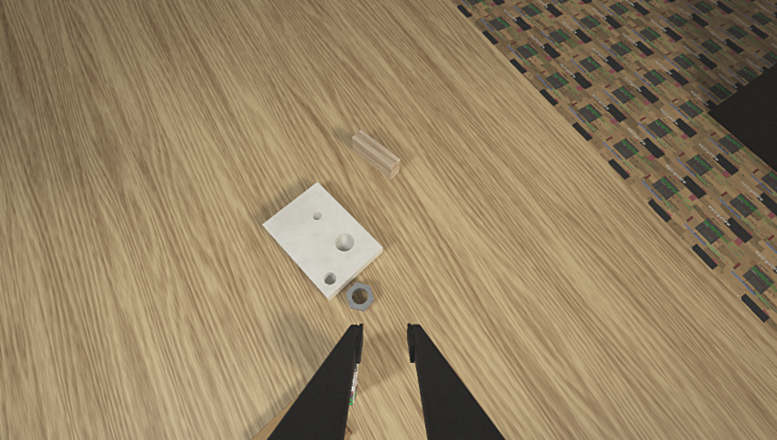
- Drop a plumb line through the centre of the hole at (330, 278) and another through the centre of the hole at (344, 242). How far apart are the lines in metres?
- 0.051 m
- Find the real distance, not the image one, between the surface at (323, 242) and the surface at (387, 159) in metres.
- 0.150 m
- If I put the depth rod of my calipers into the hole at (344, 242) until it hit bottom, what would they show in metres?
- 0.011 m
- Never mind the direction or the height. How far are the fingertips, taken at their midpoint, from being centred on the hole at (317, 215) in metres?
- 0.183 m
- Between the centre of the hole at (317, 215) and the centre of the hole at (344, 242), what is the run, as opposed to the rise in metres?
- 0.054 m
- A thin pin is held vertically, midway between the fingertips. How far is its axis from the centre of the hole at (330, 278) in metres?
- 0.098 m
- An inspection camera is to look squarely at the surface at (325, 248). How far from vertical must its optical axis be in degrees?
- 0 deg
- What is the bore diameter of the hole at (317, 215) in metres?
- 0.012 m
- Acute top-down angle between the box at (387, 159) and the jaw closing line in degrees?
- 41 deg
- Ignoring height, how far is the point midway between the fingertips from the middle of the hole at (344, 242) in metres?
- 0.133 m
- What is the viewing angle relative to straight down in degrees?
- 22 deg
